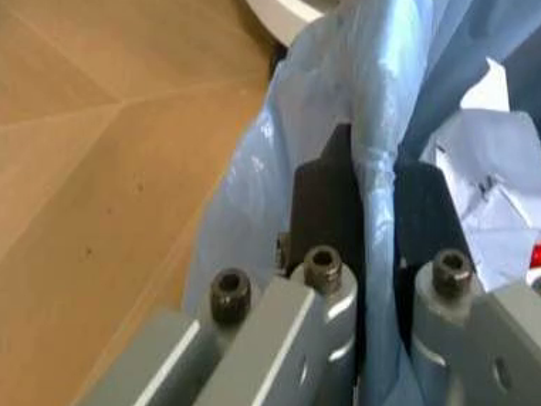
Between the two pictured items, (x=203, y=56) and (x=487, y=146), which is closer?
(x=487, y=146)

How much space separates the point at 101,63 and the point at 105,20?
0.05 m

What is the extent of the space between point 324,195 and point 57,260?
0.46 meters

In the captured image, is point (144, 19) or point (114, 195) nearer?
point (114, 195)

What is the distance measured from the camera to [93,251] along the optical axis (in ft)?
1.67

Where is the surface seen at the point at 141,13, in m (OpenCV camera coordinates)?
(-0.169, -0.189, 0.620)

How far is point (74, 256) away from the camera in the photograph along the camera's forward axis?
509 millimetres

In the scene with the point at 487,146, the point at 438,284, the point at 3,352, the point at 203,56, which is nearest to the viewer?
the point at 438,284

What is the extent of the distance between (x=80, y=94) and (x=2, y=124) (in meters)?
0.09

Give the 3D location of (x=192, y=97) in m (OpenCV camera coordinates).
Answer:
(-0.093, -0.097, 0.567)

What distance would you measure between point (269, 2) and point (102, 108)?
0.23 meters

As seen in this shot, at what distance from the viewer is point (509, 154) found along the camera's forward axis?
170 mm

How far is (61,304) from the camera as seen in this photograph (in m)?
0.49

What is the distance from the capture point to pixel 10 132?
56.5 cm

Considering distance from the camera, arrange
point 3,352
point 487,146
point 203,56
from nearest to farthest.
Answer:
point 487,146
point 3,352
point 203,56

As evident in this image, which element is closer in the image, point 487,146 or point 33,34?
point 487,146

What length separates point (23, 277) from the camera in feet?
1.66

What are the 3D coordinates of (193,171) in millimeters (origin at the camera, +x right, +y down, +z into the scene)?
(-84, -28, 534)

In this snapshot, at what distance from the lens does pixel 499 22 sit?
175mm

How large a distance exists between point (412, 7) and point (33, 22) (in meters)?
0.64

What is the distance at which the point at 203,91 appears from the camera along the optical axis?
57.0cm

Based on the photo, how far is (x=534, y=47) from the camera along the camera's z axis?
0.642 ft

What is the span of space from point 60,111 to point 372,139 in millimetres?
551
